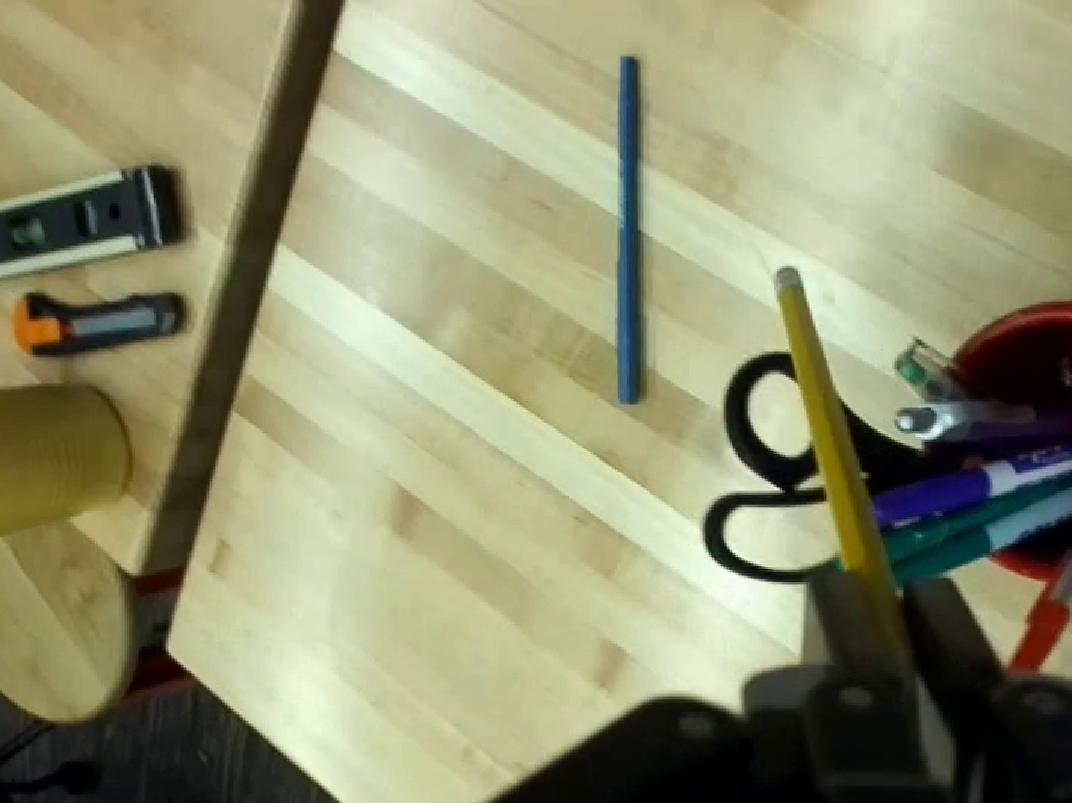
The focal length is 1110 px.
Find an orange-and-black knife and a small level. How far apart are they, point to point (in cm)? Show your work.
Orange-and-black knife: pixel (108, 322), depth: about 64.5 cm
Small level: pixel (30, 226), depth: about 65.4 cm
Offset in the image plane: about 7.7 cm
Depth offset = 65.4 - 64.5 = 0.9 cm
Straight-line distance = sqrt(offset in the image plane^2 + depth offset^2) = sqrt(7.7^2 + 0.9^2) = 7.8 cm
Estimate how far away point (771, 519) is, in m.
0.498
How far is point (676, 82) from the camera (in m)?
0.474
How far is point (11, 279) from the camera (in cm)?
69.9
